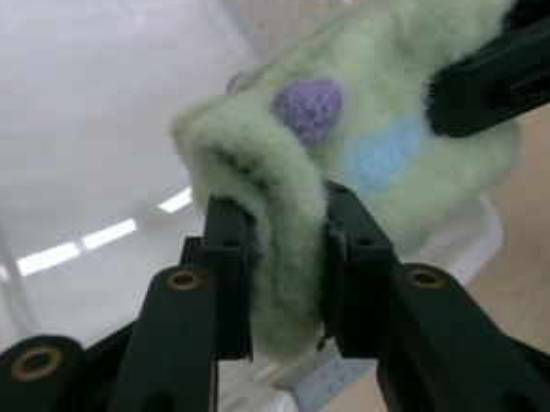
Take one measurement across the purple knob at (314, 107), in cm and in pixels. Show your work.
Real span ~ 1.3 cm
Edges: (291, 84), (334, 127)
Span in the image = sqrt((334 - 291)**2 + (127 - 84)**2) = 61 px
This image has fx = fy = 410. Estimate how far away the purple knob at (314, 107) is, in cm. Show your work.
Distance from the camera = focal length * real span / span in the image = 410 * 1.3 / 61 = 8.7 cm
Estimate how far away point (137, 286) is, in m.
0.200
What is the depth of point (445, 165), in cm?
12.8
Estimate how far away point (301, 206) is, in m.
0.082
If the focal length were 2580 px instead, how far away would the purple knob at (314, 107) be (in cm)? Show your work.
Distance from the camera = focal length * real span / span in the image = 2580 * 1.3 / 61 = 55.0 cm
